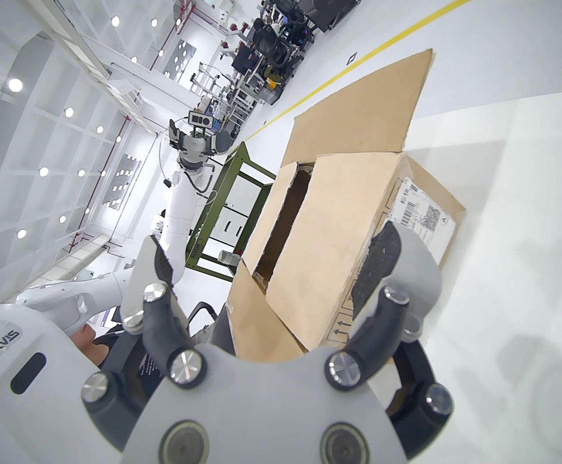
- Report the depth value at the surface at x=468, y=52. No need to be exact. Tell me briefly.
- The distance from the camera to the surface at x=468, y=52 is 0.99 m.
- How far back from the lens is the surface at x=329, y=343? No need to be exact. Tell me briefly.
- Relative to the camera, the surface at x=329, y=343 sits at a depth of 0.22 m.
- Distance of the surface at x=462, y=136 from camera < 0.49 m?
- Yep.
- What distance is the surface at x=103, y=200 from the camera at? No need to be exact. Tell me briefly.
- The surface at x=103, y=200 sits 6.05 m from the camera.
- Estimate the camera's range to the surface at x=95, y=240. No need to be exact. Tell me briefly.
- The z-distance from the camera to the surface at x=95, y=240 is 5.90 m.
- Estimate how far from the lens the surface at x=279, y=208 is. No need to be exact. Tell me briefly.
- The range from the camera to the surface at x=279, y=208 is 0.41 m.
